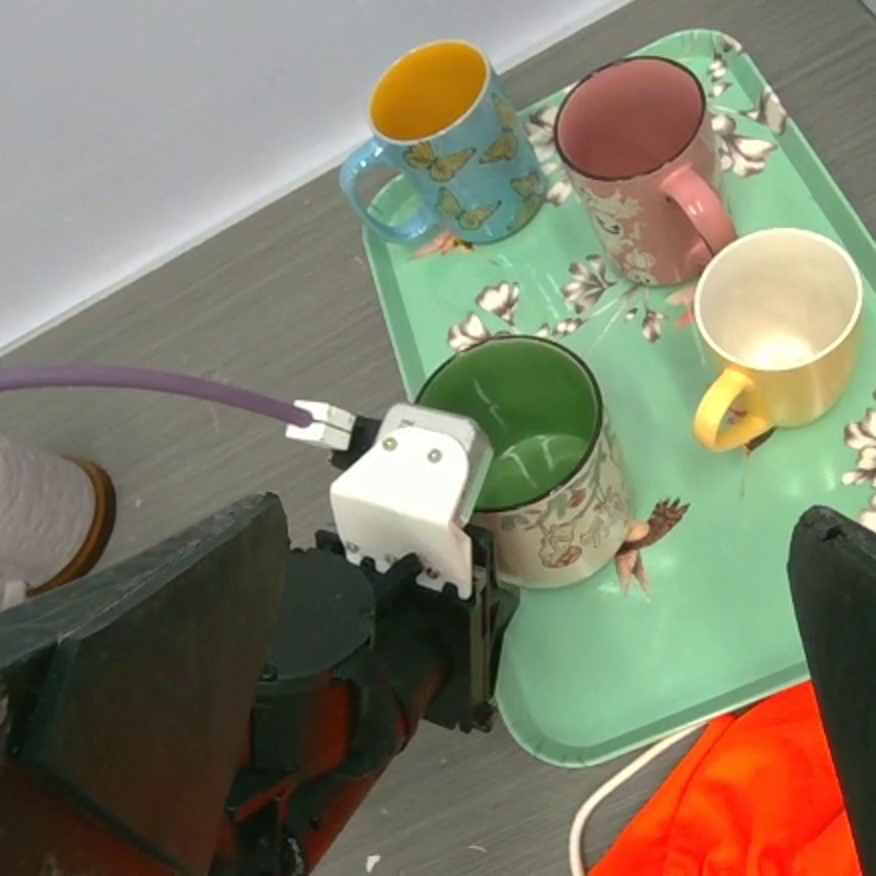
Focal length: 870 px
the pink mug at column 633, row 133 - width: 7.8cm
length estimate for the pink mug at column 633, row 133: 13.4cm
estimated 3D distance, the pink mug at column 633, row 133 to the green-inside mug at column 515, row 383: 16.0cm
3D distance between the yellow mug at column 781, row 293 and the tray at column 627, row 667: 22.4cm
